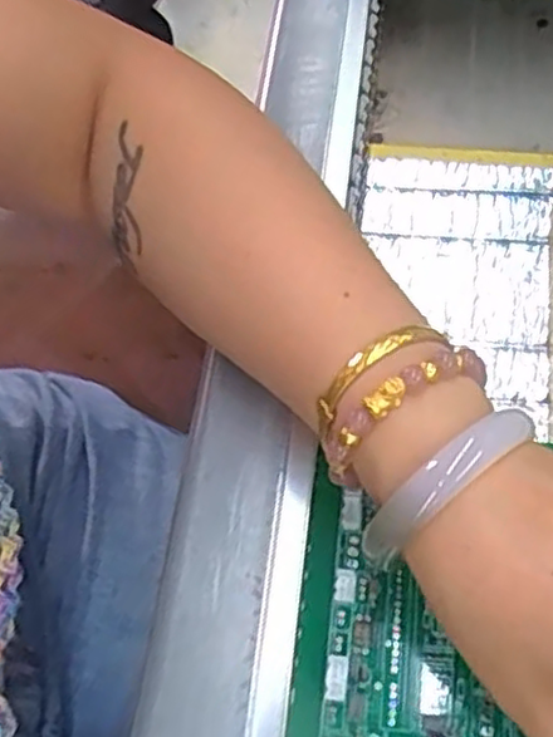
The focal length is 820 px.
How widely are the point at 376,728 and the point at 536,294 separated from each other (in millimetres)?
244

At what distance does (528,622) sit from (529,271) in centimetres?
27.0

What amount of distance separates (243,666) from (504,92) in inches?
15.59

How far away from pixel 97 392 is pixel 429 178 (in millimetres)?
248

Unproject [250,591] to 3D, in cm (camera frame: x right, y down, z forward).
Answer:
(-0.7, 7.3, 29.3)

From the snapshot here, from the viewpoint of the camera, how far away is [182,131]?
306 mm

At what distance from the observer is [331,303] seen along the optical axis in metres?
0.257

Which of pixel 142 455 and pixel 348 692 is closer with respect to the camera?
pixel 348 692

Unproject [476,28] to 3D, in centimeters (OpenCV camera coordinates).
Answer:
(14.0, -23.9, 54.1)

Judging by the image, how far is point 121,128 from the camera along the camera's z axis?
0.307 m

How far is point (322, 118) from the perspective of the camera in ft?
1.225

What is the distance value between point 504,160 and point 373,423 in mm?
293

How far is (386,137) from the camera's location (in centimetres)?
50.2

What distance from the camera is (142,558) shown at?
46.6 centimetres

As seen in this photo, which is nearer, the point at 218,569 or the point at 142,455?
the point at 218,569

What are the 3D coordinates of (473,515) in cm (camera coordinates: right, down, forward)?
(5.3, 3.8, 22.1)

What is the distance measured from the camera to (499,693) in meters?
0.226

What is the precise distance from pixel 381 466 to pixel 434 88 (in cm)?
36.1

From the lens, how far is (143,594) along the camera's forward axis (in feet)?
1.501

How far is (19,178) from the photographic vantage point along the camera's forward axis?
30.6 cm
